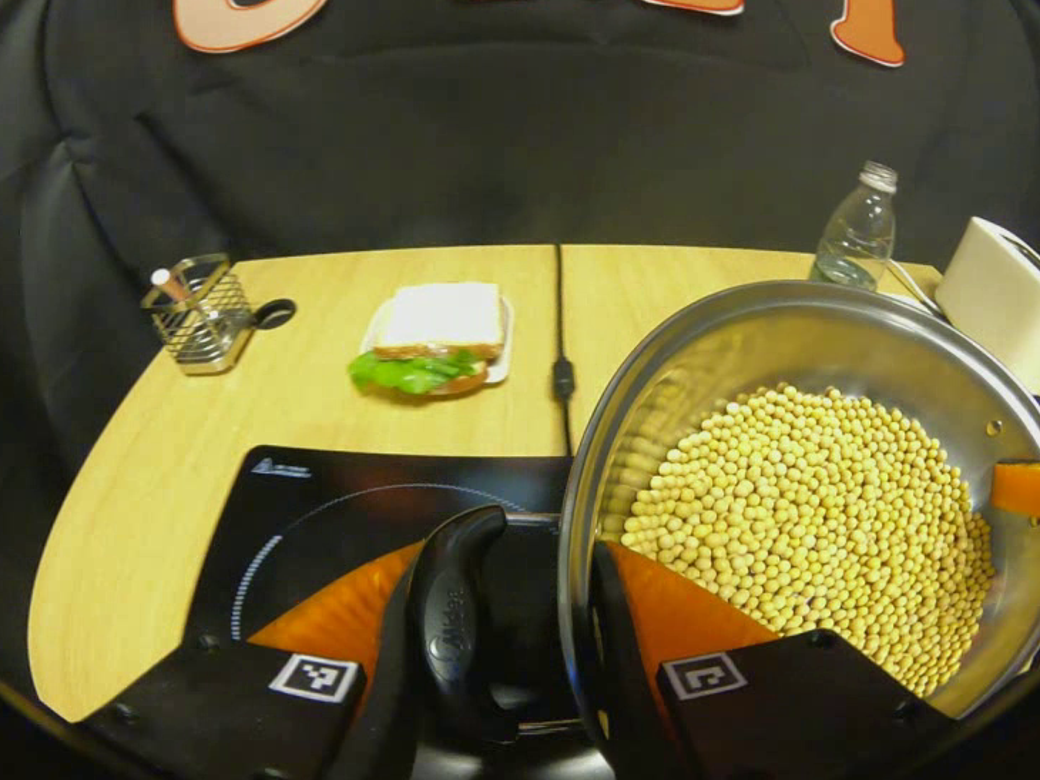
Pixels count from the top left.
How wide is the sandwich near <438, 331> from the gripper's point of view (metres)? About 0.12 m.
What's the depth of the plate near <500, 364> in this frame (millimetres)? About 394 mm.
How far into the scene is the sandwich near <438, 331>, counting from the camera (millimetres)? About 381 mm.
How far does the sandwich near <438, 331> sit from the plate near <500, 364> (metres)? About 0.06 m.
